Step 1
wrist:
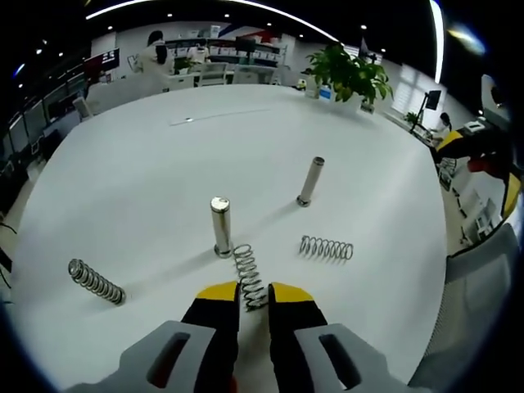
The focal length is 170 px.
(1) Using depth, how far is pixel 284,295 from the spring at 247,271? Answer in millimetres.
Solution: roughly 50 millimeters
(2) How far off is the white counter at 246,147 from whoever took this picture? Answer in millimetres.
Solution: It's 274 millimeters away.
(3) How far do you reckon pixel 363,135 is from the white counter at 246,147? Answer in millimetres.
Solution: Roughly 435 millimeters.
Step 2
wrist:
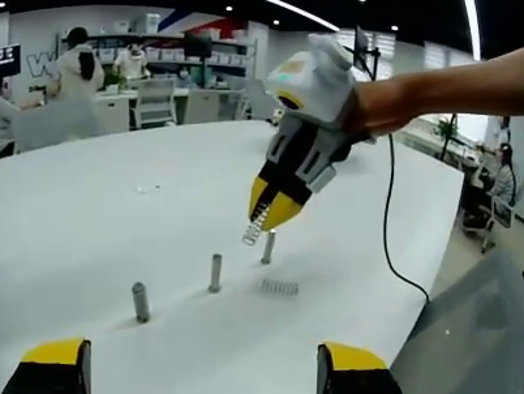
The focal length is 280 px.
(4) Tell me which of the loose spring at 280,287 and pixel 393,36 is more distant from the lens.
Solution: The farther one is pixel 393,36.
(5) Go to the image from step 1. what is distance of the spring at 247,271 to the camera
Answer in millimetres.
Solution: Maybe 131 millimeters.
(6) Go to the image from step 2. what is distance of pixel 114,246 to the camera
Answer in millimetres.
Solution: Approximately 399 millimeters.
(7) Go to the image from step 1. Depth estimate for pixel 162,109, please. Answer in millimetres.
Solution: The camera is 436 millimeters from pixel 162,109.
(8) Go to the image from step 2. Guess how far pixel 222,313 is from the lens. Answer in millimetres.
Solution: Pixel 222,313 sits about 321 millimeters away.
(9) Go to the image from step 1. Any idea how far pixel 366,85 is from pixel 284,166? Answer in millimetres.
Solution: 636 millimeters
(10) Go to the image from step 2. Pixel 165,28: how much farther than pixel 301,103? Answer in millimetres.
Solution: 4872 millimeters, approximately.
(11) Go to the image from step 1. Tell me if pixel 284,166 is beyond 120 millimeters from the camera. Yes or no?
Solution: yes
